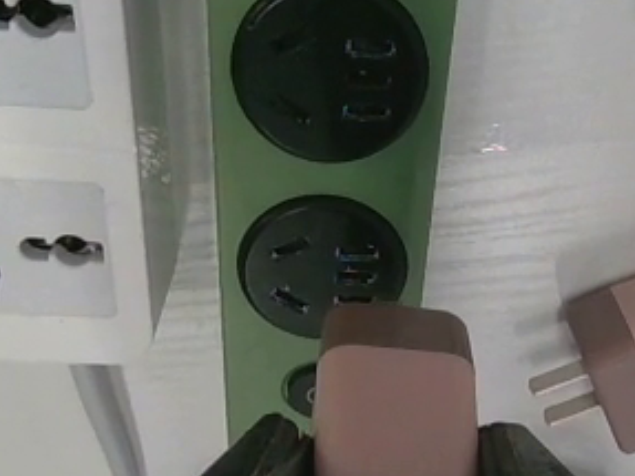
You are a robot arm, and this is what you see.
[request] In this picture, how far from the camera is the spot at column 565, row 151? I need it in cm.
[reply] 20.6 cm
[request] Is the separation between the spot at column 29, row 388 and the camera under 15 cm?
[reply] no
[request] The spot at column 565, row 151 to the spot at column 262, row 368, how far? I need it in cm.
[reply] 8.9 cm
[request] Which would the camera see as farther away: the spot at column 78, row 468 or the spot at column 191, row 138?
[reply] the spot at column 78, row 468
